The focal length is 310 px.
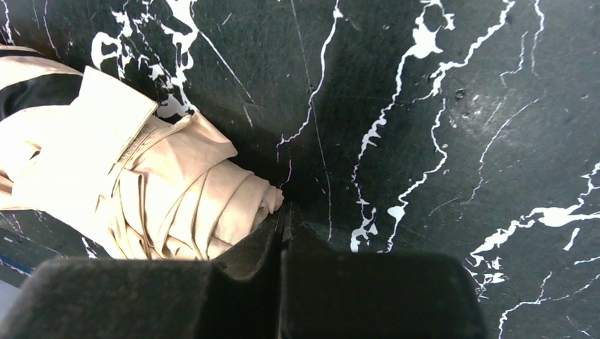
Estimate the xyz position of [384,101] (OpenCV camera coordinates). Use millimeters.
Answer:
(30, -25, 109)

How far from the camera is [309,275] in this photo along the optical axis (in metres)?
0.03

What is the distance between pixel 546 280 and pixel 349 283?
5.53 inches

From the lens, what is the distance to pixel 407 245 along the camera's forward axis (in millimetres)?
141

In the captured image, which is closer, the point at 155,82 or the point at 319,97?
the point at 319,97

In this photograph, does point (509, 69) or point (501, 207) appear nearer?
point (509, 69)

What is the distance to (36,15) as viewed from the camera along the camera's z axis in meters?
0.14

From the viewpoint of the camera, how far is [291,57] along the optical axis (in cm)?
11.1

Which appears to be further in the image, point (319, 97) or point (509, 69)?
point (319, 97)

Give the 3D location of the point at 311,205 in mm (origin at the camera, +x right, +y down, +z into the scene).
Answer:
(5, 16, 147)

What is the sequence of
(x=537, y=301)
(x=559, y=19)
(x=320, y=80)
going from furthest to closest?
(x=537, y=301) > (x=320, y=80) > (x=559, y=19)

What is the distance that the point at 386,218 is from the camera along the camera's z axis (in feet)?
0.45

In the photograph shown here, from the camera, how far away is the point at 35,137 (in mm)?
117

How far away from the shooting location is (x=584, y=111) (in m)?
0.09

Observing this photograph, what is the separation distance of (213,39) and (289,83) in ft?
0.11

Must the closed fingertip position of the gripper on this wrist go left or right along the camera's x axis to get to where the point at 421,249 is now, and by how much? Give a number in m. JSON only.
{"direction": "right", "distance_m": 0.063}

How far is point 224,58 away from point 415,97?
73 mm

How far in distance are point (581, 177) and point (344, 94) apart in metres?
0.08

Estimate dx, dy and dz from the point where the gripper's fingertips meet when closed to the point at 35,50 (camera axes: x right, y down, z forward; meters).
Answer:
(-0.124, -0.078, 0.001)

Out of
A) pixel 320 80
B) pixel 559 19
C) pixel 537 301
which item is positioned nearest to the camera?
pixel 559 19

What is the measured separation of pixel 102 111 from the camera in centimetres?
11.5

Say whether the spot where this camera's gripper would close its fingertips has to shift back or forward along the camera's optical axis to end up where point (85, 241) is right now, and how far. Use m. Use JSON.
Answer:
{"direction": "forward", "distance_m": 0.096}

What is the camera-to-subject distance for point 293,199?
0.15m

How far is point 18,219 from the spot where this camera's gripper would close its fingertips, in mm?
267

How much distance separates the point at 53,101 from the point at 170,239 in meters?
0.07

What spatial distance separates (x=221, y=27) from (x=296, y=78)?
3.4 cm

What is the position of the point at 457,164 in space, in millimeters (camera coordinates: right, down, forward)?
(58, -3, 113)
